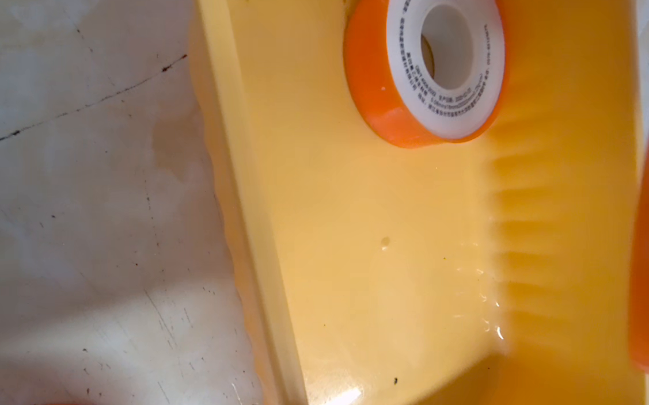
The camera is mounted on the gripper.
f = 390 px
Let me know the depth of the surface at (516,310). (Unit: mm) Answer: About 203 millimeters.
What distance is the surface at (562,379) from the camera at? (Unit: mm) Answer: About 188 millimeters.
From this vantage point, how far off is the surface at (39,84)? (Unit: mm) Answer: About 110 millimeters.
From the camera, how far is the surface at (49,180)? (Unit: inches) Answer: About 4.3 inches.
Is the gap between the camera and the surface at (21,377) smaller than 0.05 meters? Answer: No.
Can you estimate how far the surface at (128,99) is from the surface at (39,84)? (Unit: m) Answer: About 0.024 meters.
